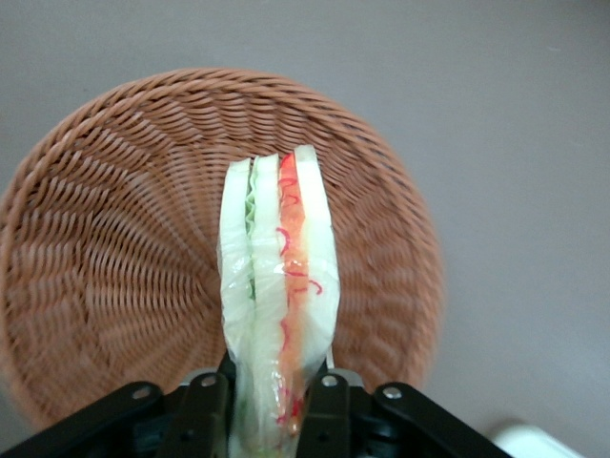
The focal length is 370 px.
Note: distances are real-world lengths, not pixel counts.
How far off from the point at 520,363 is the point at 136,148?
35.8 cm

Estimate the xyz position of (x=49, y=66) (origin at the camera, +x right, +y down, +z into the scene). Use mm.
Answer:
(-190, -123, 270)

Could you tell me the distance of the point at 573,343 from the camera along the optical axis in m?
0.326

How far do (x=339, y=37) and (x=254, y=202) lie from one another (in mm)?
207

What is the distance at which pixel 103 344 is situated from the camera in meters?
0.277

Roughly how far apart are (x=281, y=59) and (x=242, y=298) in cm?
22.1

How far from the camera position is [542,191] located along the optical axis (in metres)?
0.312

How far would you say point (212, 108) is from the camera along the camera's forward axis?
0.244m

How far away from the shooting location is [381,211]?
261 mm

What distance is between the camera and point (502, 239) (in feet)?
1.025

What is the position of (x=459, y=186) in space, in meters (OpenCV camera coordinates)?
(0.126, -0.039, 0.305)

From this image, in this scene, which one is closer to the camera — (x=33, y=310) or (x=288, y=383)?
(x=288, y=383)

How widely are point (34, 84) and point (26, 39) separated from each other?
0.031 m

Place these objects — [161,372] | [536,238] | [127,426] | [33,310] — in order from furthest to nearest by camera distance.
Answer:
[536,238] → [161,372] → [33,310] → [127,426]

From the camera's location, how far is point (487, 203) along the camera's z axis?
30.8cm

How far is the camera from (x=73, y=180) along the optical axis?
0.244 m

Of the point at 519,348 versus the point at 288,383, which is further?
the point at 519,348

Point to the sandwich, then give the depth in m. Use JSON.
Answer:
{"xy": [277, 286], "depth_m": 0.129}
